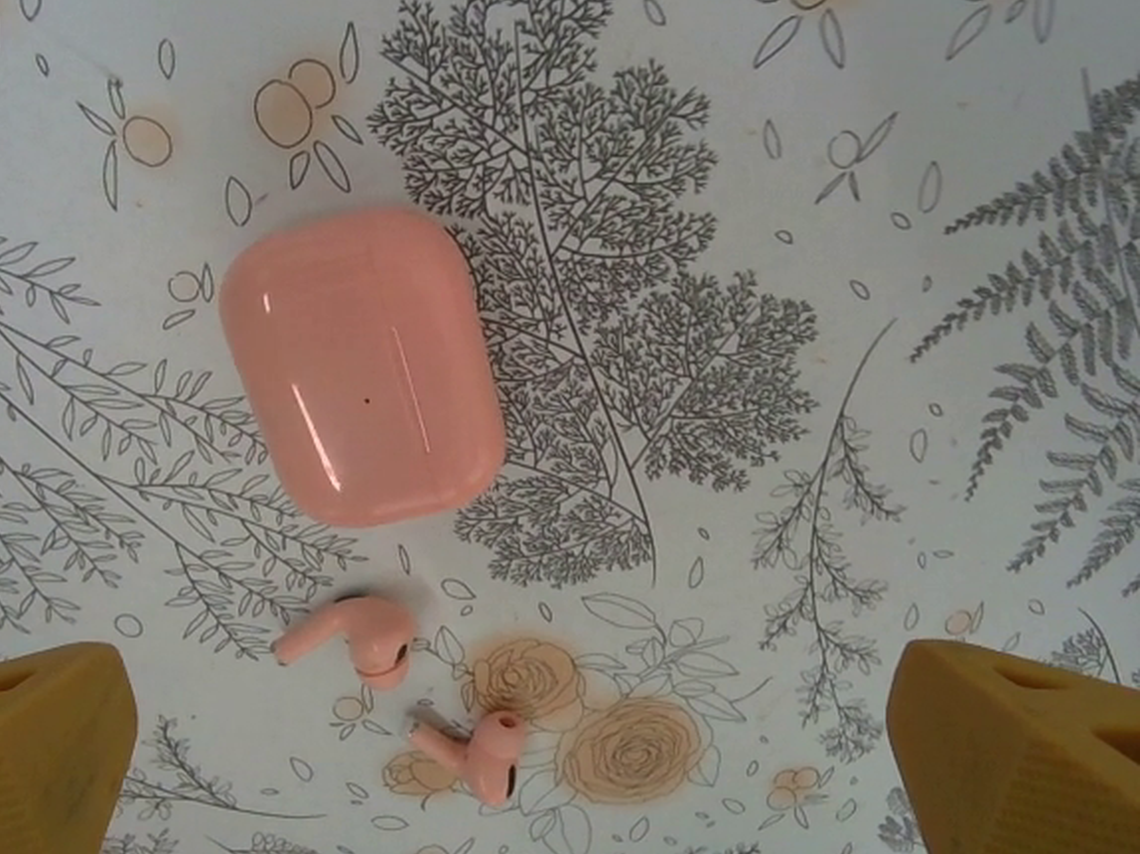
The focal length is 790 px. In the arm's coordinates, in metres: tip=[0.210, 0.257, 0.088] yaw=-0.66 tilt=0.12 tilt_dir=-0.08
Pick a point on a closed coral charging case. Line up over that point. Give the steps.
Closed coral charging case: pixel (366, 362)
Where the gripper would land: (477, 460)
Gap right in the picture ≈ -0.019 m
Gap up in the picture ≈ 0.021 m
Picture right, in the arm's axes = (cos(yaw), sin(yaw)) = (cos(-0.66), sin(-0.66)) = (0.790, -0.613)
Picture up, in the arm's axes = (-sin(yaw), cos(yaw)) = (0.613, 0.790)
Move = gap right × picture right + gap up × picture up = -0.019 × (0.790, -0.613) + 0.021 × (0.613, 0.790) = (-0.002, 0.028) m
Goal = tip + move = (0.210, 0.257) + (-0.002, 0.028) = (0.208, 0.285) m
Length of the move = √((-0.002)² + 0.028²) = 0.028 m
Lined up before the move (within 0.02 m)? 0.028 ≥ 0.02, so no
